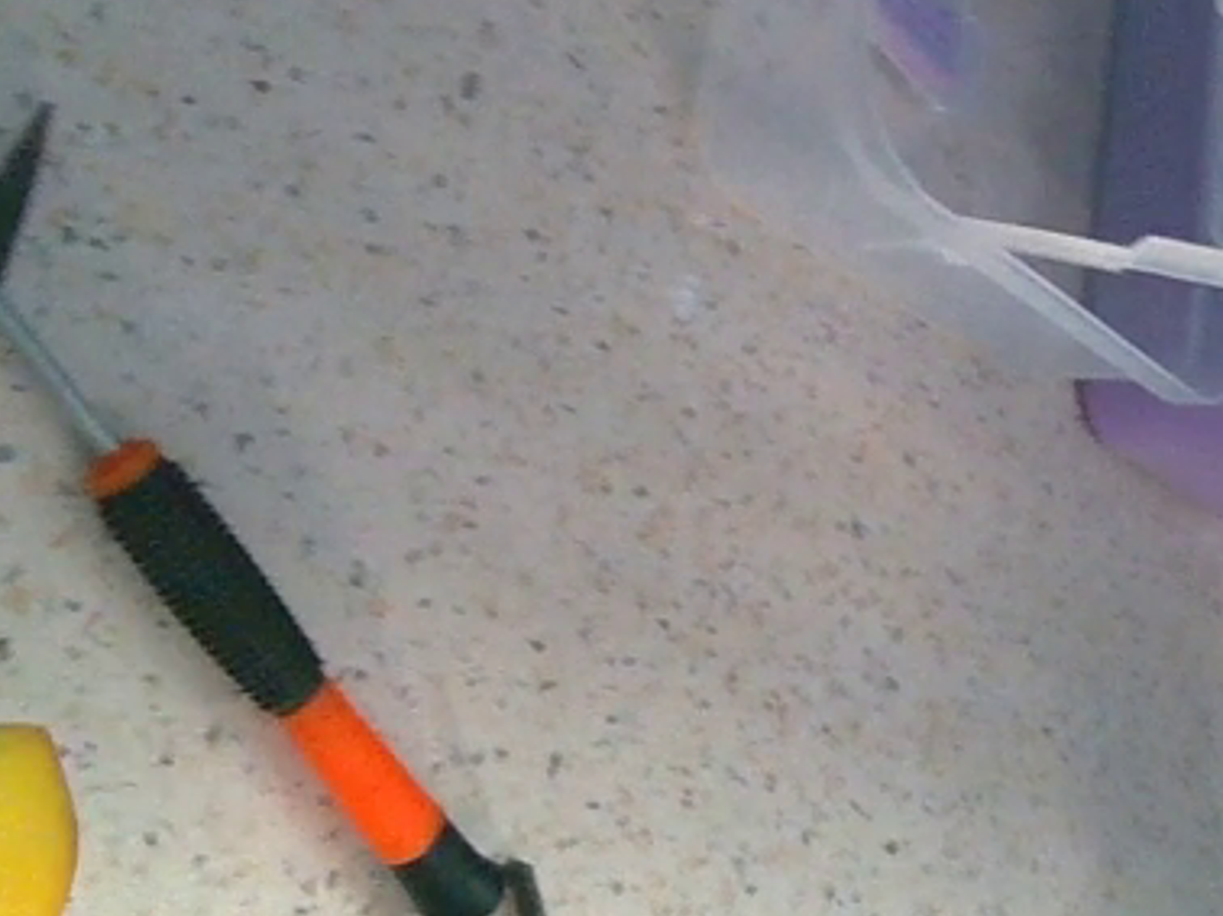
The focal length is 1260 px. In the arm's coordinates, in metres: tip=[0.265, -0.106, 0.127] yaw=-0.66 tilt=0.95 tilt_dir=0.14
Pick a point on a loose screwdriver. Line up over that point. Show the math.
Loose screwdriver: pixel (250, 648)
Spot straight below the gripper: (95, 668)
Gap right in the image ≈ 0.018 m
Gap up in the image ≈ 0.003 m
Image right, in the arm's axes = (cos(yaw), sin(yaw)) = (cos(-0.66), sin(-0.66)) = (0.790, -0.613)
Image up, in the arm's axes = (-sin(yaw), cos(yaw)) = (0.613, 0.790)
Move = gap right × image right + gap up × image up = 0.018 × (0.790, -0.613) + 0.003 × (0.613, 0.790) = (0.016, -0.009) m
Goal = tip + move = (0.265, -0.106) + (0.016, -0.009) = (0.281, -0.115) m
Distance to move = √(0.016² + (-0.009)²) = 0.018 m
Lined up to begin with (within 0.02 m)? 0.018 < 0.02, so yes
